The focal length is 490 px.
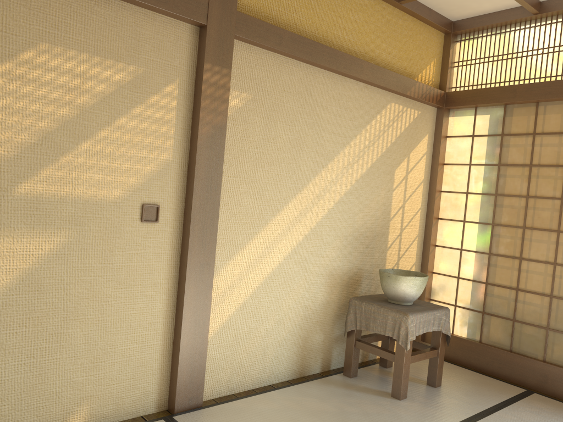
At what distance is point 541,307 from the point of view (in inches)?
149

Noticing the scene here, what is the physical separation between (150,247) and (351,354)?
5.80 ft

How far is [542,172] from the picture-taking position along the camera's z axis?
3.81m

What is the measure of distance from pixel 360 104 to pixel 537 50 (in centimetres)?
150

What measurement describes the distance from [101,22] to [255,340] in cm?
212

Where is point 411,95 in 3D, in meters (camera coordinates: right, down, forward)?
(1.08, -0.96, 4.05)

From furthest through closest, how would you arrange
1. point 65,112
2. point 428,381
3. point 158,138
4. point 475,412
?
point 428,381 → point 475,412 → point 158,138 → point 65,112

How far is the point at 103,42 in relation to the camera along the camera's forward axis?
244 cm

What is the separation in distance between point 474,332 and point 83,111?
3.51 meters

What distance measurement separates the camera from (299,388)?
334 cm

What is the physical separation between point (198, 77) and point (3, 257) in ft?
4.51

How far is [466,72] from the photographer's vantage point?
4.33 metres

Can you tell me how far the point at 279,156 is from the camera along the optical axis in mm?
3253

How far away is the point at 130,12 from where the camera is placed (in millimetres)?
2520

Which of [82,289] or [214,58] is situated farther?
[214,58]

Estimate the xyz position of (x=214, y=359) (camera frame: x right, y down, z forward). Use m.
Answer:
(-0.42, 0.93, 3.05)

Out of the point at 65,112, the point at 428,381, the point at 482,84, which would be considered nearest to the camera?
the point at 65,112

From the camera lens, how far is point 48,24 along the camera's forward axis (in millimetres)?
2271

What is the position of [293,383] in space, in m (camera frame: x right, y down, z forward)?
(0.09, 1.21, 3.41)

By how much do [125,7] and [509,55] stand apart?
10.2 feet

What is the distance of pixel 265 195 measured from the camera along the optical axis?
321cm

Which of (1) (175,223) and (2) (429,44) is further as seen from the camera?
(2) (429,44)

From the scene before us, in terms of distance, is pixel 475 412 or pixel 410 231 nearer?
pixel 475 412
